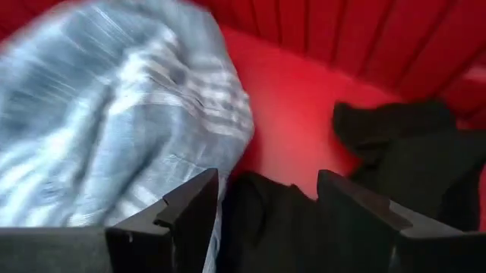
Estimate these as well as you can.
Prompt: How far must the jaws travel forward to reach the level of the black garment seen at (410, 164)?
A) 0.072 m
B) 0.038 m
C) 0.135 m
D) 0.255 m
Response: A

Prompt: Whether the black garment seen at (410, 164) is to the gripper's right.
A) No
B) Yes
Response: B

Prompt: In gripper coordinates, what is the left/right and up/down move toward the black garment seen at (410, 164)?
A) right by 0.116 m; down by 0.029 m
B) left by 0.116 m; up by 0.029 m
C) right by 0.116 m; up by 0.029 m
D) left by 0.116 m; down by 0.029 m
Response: A

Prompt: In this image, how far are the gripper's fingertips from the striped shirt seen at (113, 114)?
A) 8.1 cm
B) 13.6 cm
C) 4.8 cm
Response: B

